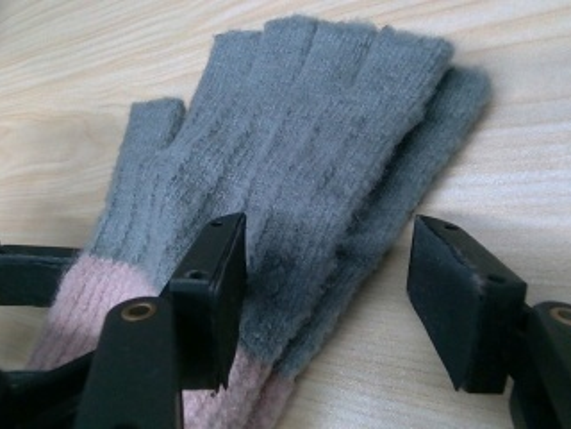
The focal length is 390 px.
Along the camera's viewing axis, the point at column 111, row 61 is 9 in out.
Of the point at column 537, row 376 and the point at column 297, row 106, the one sitting further away is the point at column 297, row 106.
As for the point at column 491, row 122 and the point at column 218, row 93, the farther away is the point at column 218, row 93.
From the viewpoint of this photo, the point at column 286, row 235 is 4 in away.
The estimated distance from the point at column 218, row 93 to the point at column 537, row 376 is 5 in.
From the lens, the point at column 395, row 285 is about 4 in away.
